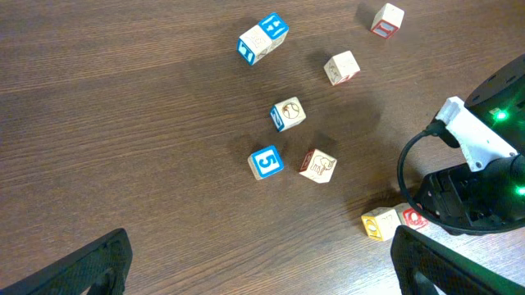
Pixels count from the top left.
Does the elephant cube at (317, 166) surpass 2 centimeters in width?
yes
